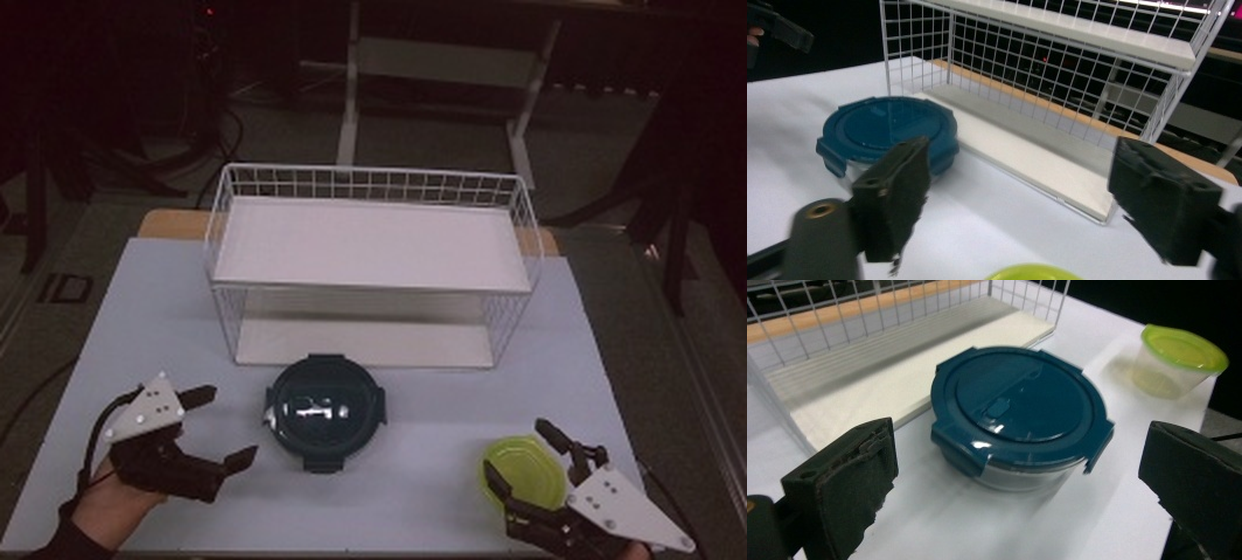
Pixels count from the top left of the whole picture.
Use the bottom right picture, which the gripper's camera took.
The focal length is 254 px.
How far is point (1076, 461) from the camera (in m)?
0.176
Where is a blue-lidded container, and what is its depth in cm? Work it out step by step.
Position in the image: (1020, 415)
Edges: (935, 419), (1109, 419)
Span in the image = 1109 - 935 = 174 px
Actual span ≈ 13.7 cm
Distance = focal length · actual span / span in the image = 254 · 13.7 / 174 = 20.0 cm
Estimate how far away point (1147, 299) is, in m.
0.918
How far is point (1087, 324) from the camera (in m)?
0.484
